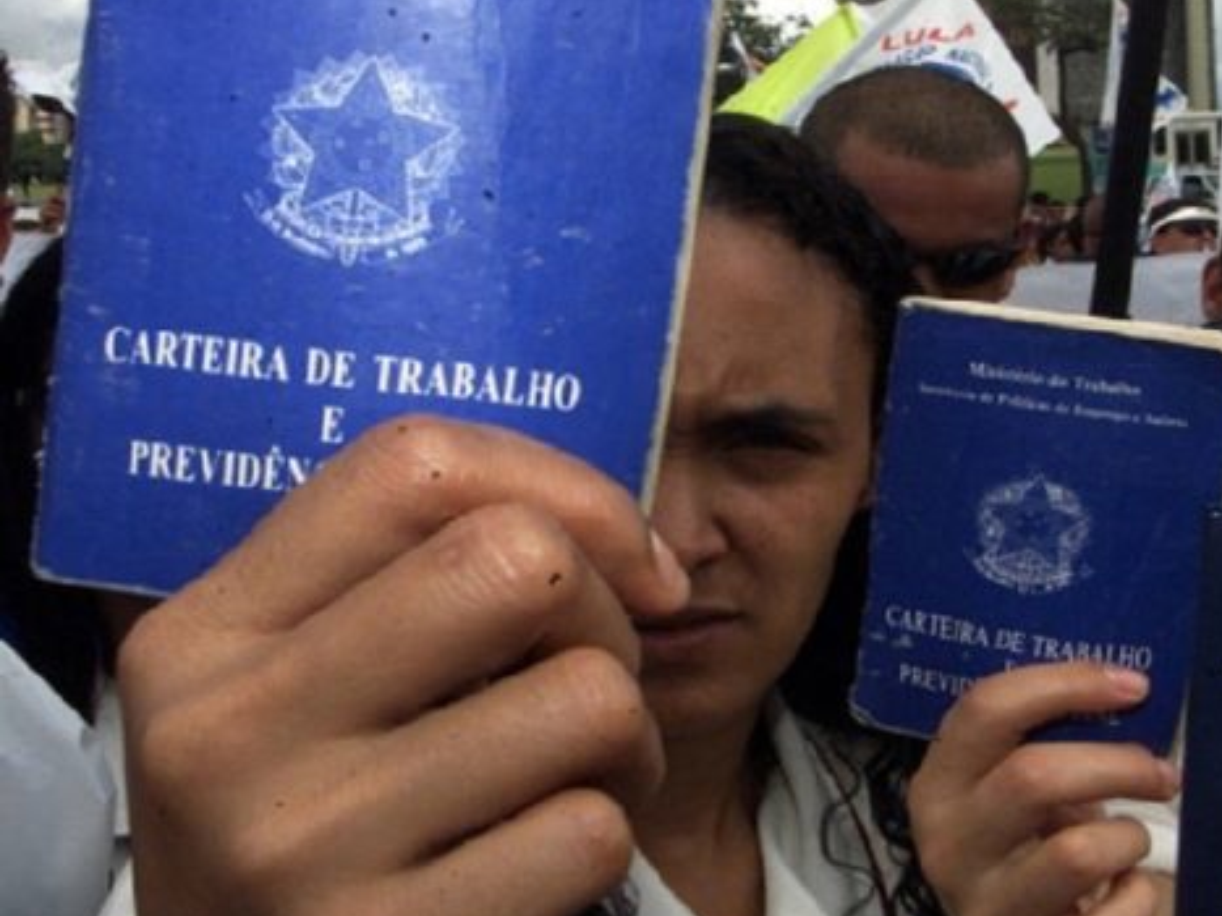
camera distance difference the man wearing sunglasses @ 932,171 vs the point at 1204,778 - 3.9 feet.
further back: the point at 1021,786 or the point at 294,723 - The point at 1021,786.
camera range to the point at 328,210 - 3.6 feet.
